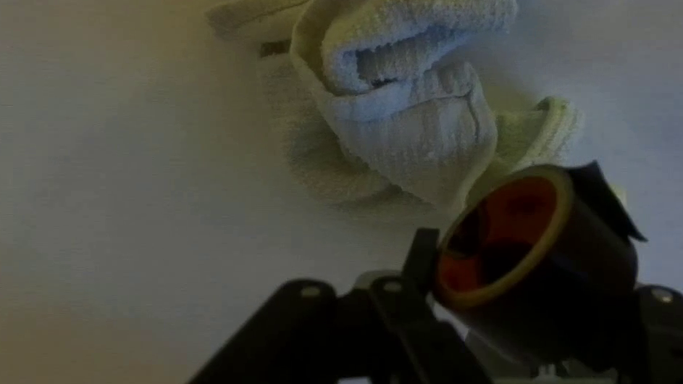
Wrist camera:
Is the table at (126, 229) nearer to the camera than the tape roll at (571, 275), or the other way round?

tape roll

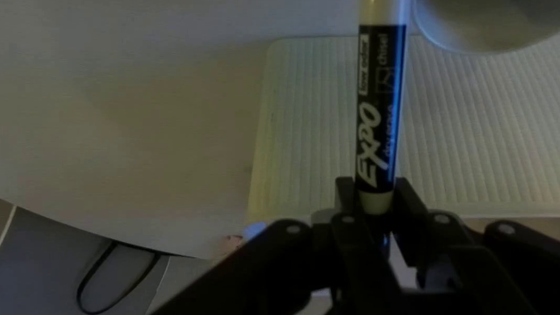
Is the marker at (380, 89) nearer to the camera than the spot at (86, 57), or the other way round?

marker at (380, 89)

